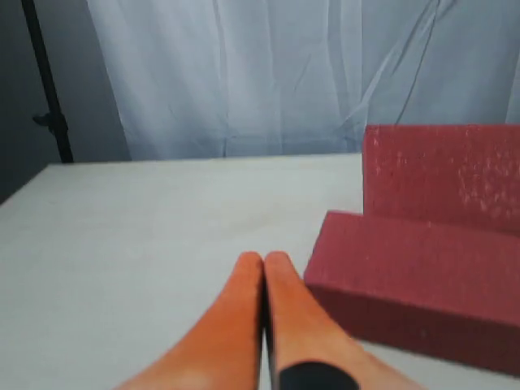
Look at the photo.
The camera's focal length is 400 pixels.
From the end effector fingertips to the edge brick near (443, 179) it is 14.9 inches.
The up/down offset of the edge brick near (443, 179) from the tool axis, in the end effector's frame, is 3.4 inches down.
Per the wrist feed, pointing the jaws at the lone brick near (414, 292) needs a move down.
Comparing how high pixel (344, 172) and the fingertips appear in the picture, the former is higher.
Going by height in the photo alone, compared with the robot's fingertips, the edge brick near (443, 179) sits higher.
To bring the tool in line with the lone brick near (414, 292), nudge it right.
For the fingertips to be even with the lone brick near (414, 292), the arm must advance 6.7 inches.
